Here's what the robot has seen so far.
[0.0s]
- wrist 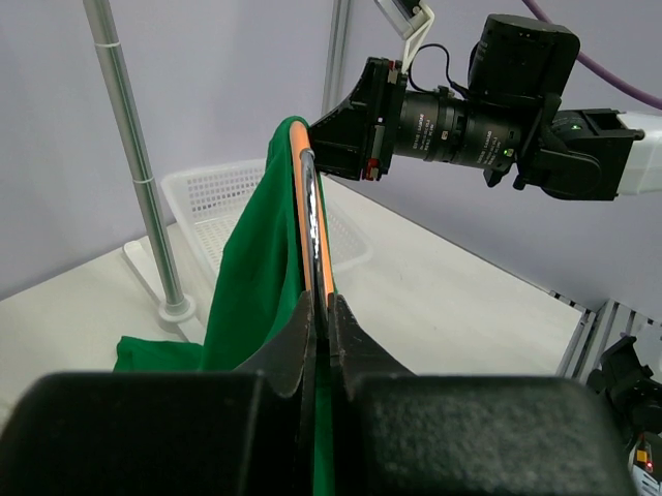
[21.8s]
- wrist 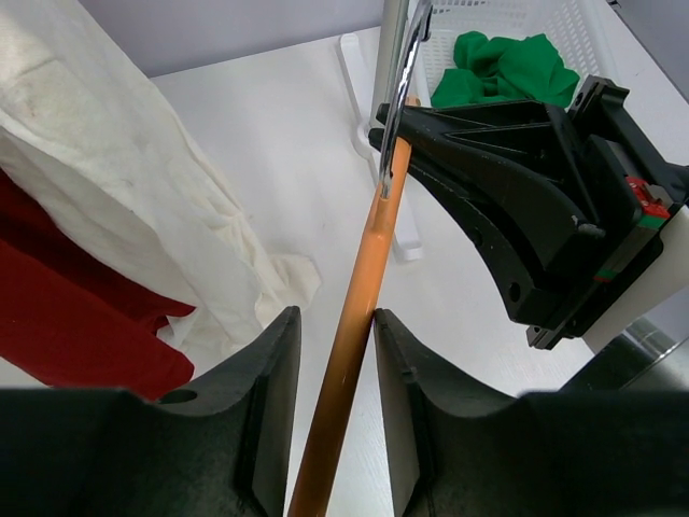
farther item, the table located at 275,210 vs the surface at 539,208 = table located at 275,210
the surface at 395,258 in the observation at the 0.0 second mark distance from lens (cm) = 80.3
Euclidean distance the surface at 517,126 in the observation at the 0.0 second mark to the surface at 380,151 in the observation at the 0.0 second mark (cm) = 11.5
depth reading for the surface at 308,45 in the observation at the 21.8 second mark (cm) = 65.1
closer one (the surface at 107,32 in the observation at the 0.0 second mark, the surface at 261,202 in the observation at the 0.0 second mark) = surface at 261,202 in the observation at the 0.0 second mark
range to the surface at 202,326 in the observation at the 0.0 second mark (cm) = 59.4
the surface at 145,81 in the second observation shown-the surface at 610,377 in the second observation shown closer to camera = surface at 610,377 in the second observation shown
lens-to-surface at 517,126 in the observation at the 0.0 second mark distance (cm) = 33.2
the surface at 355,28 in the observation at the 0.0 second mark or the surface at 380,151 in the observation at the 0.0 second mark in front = surface at 380,151 in the observation at the 0.0 second mark
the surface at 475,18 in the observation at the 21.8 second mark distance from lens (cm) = 67.8
